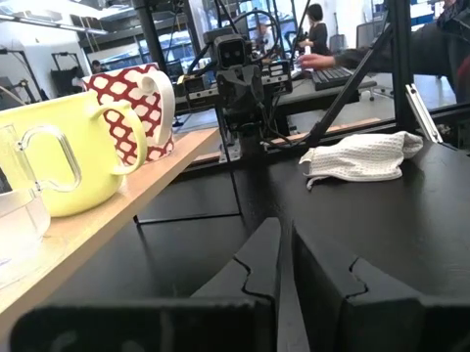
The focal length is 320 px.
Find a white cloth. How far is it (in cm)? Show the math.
Position in the image: (364, 157)
Endpoints: (310, 165), (419, 151)
Span in pixels = √((419 - 310)² + (165 - 151)²) = 110 px
Actual span ≈ 19.2 cm
Distance from the camera = focal length · actual span / span in pixels = 320 · 19.2 / 110 = 55.9 cm
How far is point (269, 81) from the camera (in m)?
0.57
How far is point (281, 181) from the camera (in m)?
0.62
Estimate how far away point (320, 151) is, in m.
0.61
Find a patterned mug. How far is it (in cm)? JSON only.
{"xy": [138, 84], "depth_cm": 33.8}
